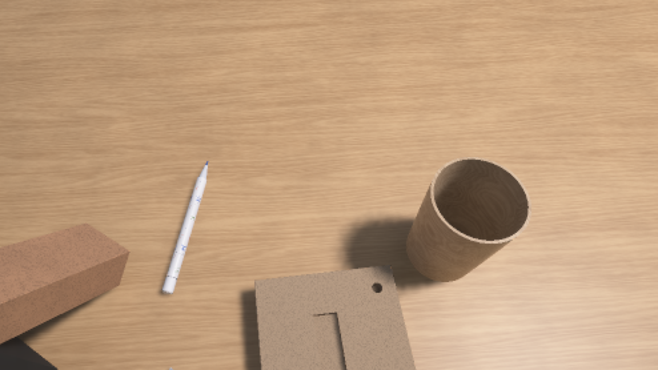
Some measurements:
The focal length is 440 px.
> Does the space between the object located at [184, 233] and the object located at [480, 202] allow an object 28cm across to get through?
no
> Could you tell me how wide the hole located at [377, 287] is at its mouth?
about 1cm
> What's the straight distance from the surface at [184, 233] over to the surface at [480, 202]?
about 26cm
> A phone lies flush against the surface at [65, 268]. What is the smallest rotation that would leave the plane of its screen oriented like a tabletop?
about 47°
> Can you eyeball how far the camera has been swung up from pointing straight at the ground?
about 30°
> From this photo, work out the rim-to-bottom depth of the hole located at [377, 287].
about 1cm
